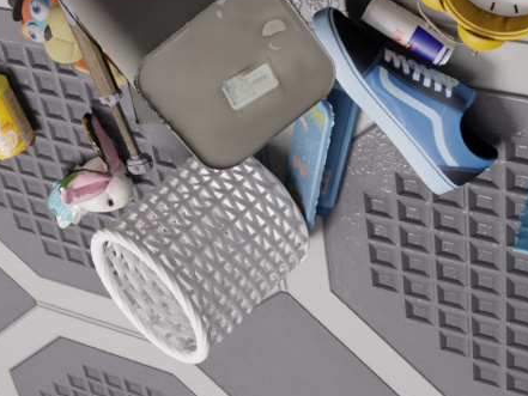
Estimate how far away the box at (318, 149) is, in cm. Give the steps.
Edge pixels: (343, 91), (307, 225)
True span ~ 15.8 cm
Span in pixels = sqrt((343 - 307)**2 + (225 - 91)**2) = 139 px
Focal length ~ 1100 px
Depth = focal length * true span / span in pixels = 1100 * 15.8 / 139 = 125.0 cm
